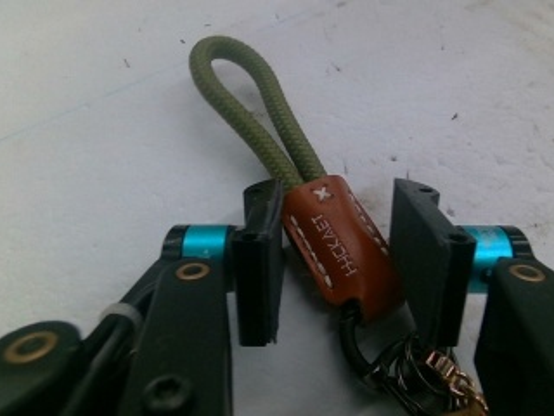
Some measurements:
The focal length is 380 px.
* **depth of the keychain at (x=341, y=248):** 87 millimeters.
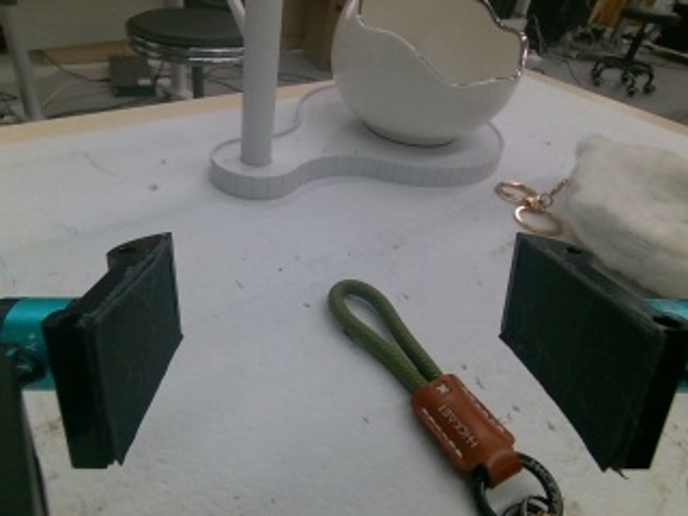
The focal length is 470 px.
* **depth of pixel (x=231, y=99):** 406 millimeters.
